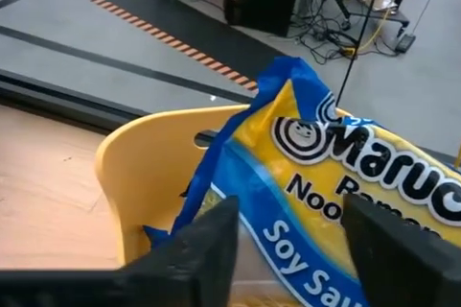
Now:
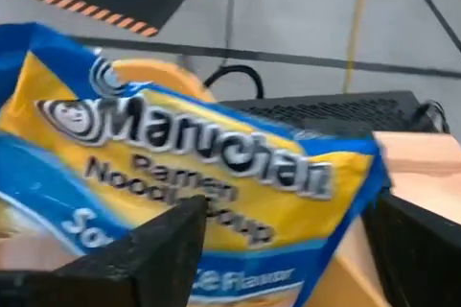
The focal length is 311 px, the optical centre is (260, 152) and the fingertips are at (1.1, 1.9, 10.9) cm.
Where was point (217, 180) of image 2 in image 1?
[417, 223]
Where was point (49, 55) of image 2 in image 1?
[299, 84]
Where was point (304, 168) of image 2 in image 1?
out of view
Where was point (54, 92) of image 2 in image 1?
[291, 113]
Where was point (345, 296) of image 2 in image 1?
out of view
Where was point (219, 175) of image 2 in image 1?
[422, 218]
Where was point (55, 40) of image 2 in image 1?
[308, 74]
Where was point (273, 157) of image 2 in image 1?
out of view
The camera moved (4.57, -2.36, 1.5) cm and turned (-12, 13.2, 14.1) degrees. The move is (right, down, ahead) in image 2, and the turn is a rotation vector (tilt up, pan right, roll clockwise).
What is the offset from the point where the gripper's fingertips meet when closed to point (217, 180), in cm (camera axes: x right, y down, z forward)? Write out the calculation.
Match in image 1: (417, 223)
Lens distortion: small
Corrected for the turn = (417, 223) rotated by (12, -13.2, -14.1) degrees = (338, 126)
Shift in x = 338 - 217 = 121 px
Pixels from centre = 338 - 260 = 78 px
Depth = (focal length * move right - pixels from centre * move ahead) / shift = (311 * 4.57 - 78 * 1.5) / 121 = (1421.27 - 117) / 121 = 1304.27 / 121 = 10.8 cm
Right of the camera = (x - centre x) * depth / focal length = (217 - 260) * 10.8 / 311 = -1.5 cm
Down from the camera = (y - centre y) * depth / focal length = (180 - 152) * 10.8 / 311 = 1.0 cm
Offset = (right, down, depth) - fingertips = (-1.5, 1.0, 10.8) - (1.1, 1.9, 10.9) = (-2.6, -0.9, -0.1) cm
Would the fingertips close on that exact spot? maybe
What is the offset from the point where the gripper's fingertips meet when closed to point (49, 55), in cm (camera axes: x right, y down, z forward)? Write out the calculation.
Match in image 1: (299, 84)
Lens distortion: small
Corrected for the turn = (299, 84) rotated by (12, -13.2, -14.1) degrees = (200, 12)
Shift in x = 200 - 49 = 151 px
Pixels from centre = 200 - 260 = -60 px
Depth = (focal length * move right - pixels from centre * move ahead) / shift = (311 * 4.57 - (-60) * 1.5) / 151 = (1421.27 - (-90)) / 151 = 1511.27 / 151 = 10.0 cm
Right of the camera = (x - centre x) * depth / focal length = (49 - 260) * 10.0 / 311 = -6.8 cm
Down from the camera = (y - centre y) * depth / focal length = (55 - 152) * 10.0 / 311 = -3.1 cm
Offset = (right, down, depth) - fingertips = (-6.8, -3.1, 10.0) - (1.1, 1.9, 10.9) = (-7.9, -5.0, -0.9) cm
Would the fingertips close on that exact spot? no
